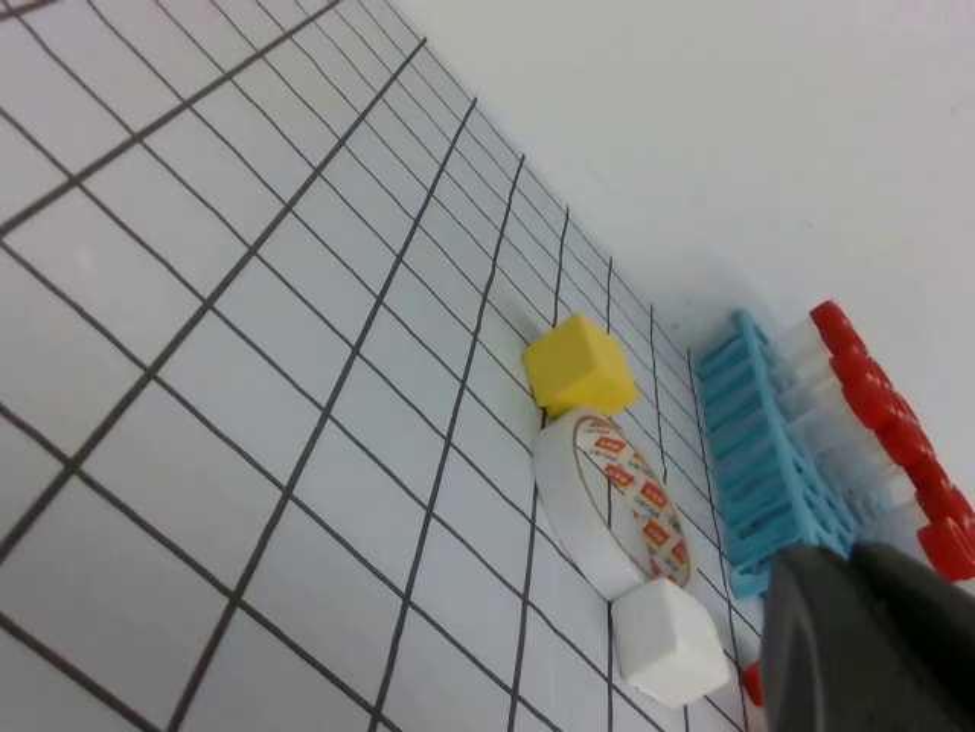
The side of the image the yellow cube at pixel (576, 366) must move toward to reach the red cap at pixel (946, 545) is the right.
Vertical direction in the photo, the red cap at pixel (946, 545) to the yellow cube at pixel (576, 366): up.
